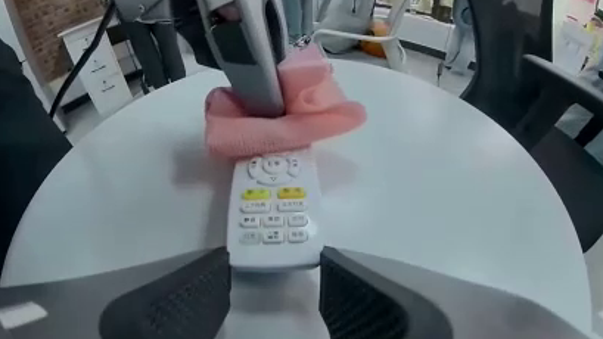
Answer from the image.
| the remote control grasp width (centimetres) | 5.0 |
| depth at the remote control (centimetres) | 12.2 |
